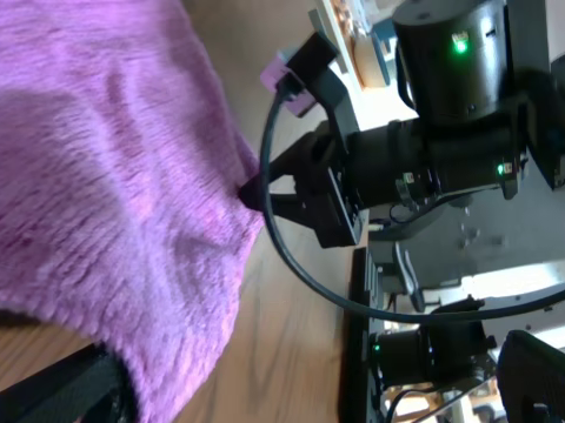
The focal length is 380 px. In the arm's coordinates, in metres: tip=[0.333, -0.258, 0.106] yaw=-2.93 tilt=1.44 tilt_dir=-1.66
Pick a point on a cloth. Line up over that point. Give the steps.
Cloth: pixel (100, 228)
Spot straight below the gripper: (1, 406)
Error right in the picture: about -0.015 m (as if seen from straight overhead; perspective puts the point's pixel right of the landing spot)
Error up in the picture: about 0.060 m
Picture right, in the arm's axes = (cos(yaw), sin(yaw)) = (cos(-2.93), sin(-2.93)) = (-0.978, -0.210)
Picture up, in the arm's axes = (-sin(yaw), cos(yaw)) = (0.210, -0.978)
Move = error right * picture right + error up * picture up = -0.015 * (-0.978, -0.210) + 0.060 * (0.210, -0.978) = (0.027, -0.056) m
New position = tip + move = (0.333, -0.258) + (0.027, -0.056) = (0.360, -0.314) m
Length of the move = sqrt(0.027^2 + (-0.056)^2) = 0.062 m
Lined up already (within 0.02 m)? 0.062 >= 0.02, so no
